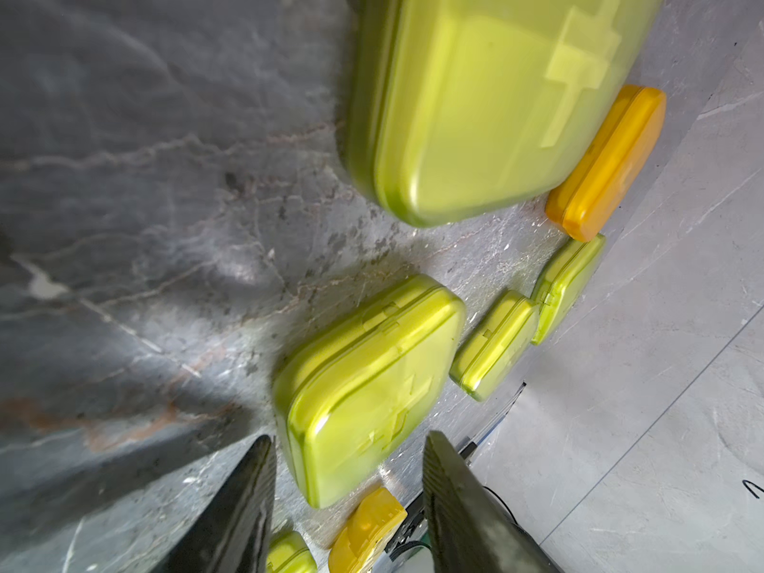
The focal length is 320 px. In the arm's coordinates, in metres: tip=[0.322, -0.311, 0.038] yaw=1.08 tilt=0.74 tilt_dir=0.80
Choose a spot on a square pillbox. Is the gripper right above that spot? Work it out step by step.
Square pillbox: at (368, 387)
Where the gripper would land: (343, 447)
Gap right in the image ≈ 0.010 m
Gap up in the image ≈ 0.019 m
Image right, in the arm's axes = (cos(yaw), sin(yaw)) = (cos(1.08), sin(1.08)) = (0.471, 0.882)
Image up, in the arm's axes = (-sin(yaw), cos(yaw)) = (-0.882, 0.471)
Move = gap right × image right + gap up × image up = 0.010 × (0.471, 0.882) + 0.019 × (-0.882, 0.471) = (-0.012, 0.018) m
Goal = tip + move = (0.322, -0.311) + (-0.012, 0.018) = (0.310, -0.293) m
Distance to move = √((-0.012)² + 0.018²) = 0.022 m
Lined up (within 0.02 m)? 0.022 ≥ 0.02, so no
